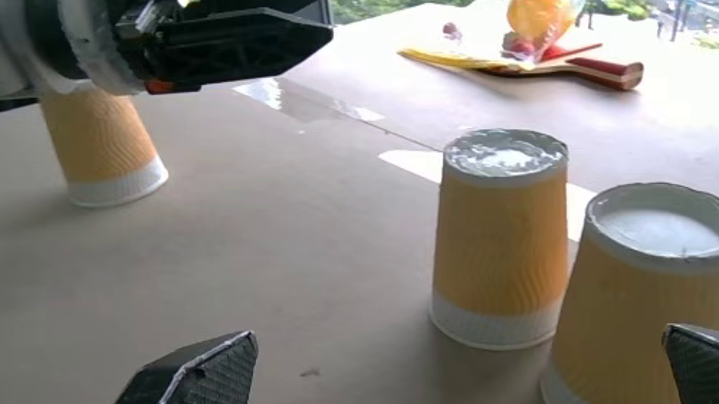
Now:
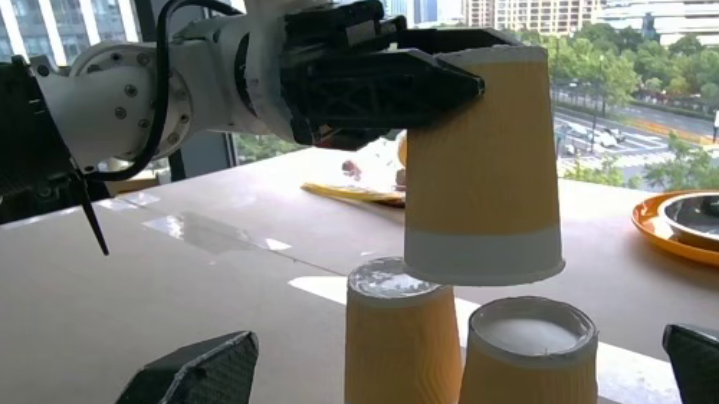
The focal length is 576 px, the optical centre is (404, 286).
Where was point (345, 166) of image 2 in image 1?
[447, 28]
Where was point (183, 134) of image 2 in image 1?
moved
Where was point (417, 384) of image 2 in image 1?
[515, 277]
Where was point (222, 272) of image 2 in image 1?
[310, 142]
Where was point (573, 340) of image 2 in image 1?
[717, 240]
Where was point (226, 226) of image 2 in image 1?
[316, 93]
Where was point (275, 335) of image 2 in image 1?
[360, 212]
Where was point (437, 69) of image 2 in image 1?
moved
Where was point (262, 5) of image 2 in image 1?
moved
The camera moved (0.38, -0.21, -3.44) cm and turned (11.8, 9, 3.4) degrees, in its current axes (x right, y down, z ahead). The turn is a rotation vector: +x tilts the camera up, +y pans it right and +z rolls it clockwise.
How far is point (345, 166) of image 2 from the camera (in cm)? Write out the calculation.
In image 1: (447, 28)
Lens distortion: small
Corrected for the turn = (447, 28) rotated by (-11.8, -9, -3.4) degrees = (345, 160)
Shift in y = 160 − 166 = -6 px, too small to triangulate
Estimated depth ≈ 75.9 cm
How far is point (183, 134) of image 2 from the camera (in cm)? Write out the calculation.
In image 1: it moved, so can't triangulate
Estimated depth ≈ 29.6 cm
